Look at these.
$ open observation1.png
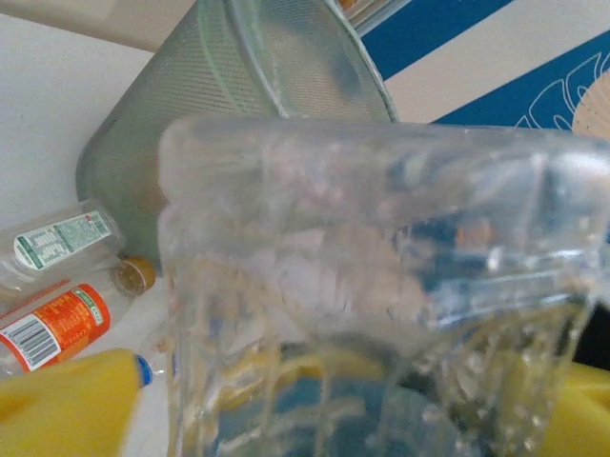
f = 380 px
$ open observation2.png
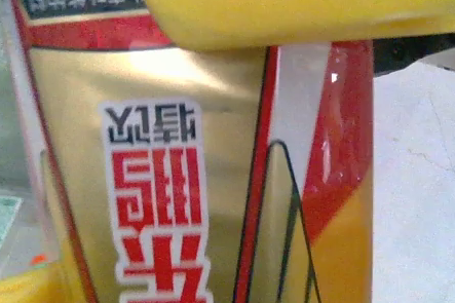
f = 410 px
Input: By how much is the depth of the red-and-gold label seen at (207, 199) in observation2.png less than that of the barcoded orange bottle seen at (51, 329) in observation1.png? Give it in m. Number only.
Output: 0.217
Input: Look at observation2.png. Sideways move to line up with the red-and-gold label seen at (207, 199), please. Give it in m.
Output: 0.013 to the left
